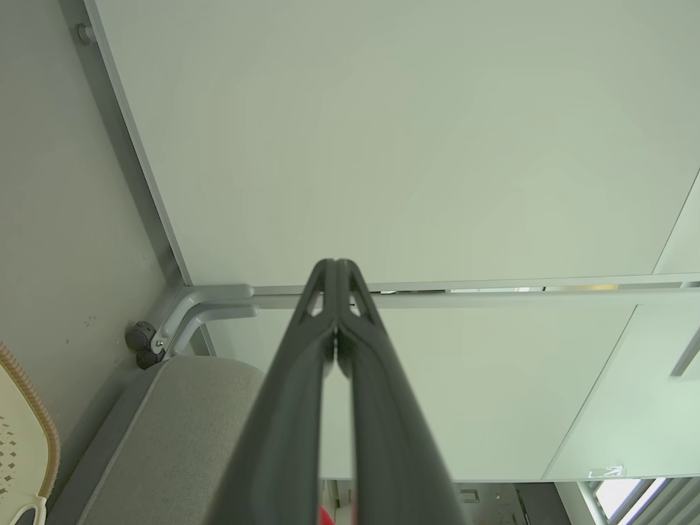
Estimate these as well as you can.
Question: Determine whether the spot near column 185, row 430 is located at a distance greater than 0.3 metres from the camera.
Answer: Yes.

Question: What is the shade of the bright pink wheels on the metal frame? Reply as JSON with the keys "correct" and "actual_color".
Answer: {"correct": false, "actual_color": "dark gray"}

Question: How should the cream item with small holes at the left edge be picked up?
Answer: Grip it gently by its rim and lift it slowly so it doesn't bend or tip.

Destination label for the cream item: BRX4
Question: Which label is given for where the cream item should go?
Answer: BRX4

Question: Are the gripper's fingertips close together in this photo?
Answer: Yes, the two fingertips are close together.

